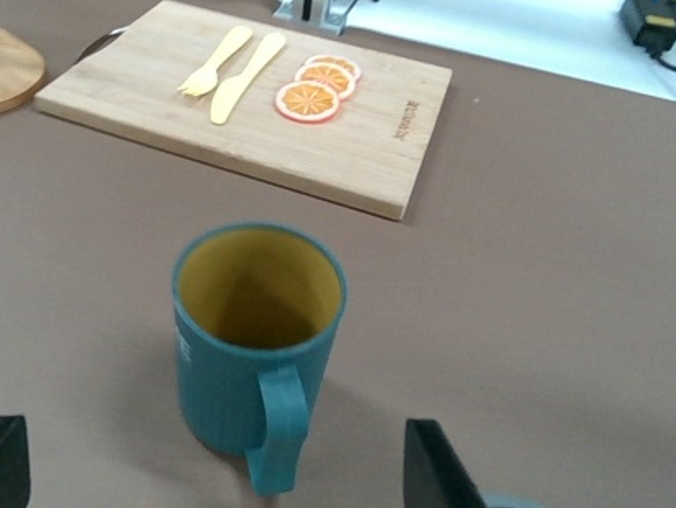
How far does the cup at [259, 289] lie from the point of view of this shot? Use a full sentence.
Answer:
The image puts the cup at [259, 289] at a depth of 33.9 cm.
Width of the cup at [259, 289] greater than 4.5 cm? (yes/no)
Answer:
Yes.
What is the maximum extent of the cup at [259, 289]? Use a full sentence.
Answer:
The longest side of the cup at [259, 289] is approximately 11.9 cm.
